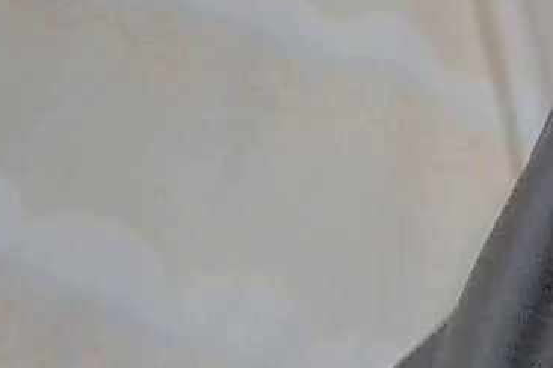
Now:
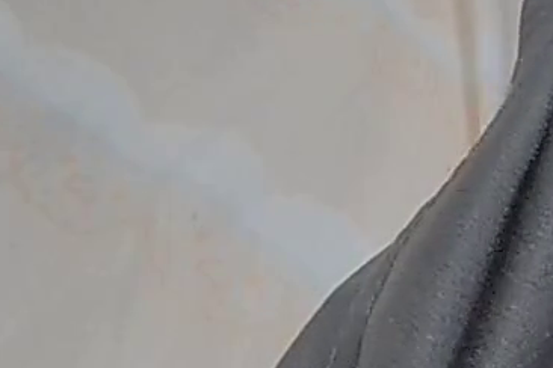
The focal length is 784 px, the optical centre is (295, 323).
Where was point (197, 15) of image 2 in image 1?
[203, 134]
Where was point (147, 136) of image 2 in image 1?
[174, 300]
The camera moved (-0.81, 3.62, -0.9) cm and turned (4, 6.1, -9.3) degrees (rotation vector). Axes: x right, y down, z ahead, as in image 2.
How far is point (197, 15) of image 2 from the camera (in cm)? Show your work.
In image 1: (203, 134)
Lens distortion: too large to triangulate
Depth by eye ~ 16.5 cm
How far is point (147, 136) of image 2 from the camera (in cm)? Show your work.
In image 1: (174, 300)
Lens distortion: small
Without the rotation = (174, 300) rotated by (-4, -6.1, 9.3) degrees = (88, 328)
Parallax in y = 328 - 136 = 192 px
Pixels from centre = 328 - 323 = 5 px
Depth = (focal length * move down - pixels from centre * move ahead) / parallax = (784 * 3.62 - 5 * (-0.9)) / 192 = (2838.08 - (-4.5)) / 192 = 2842.58 / 192 = 14.8 cm
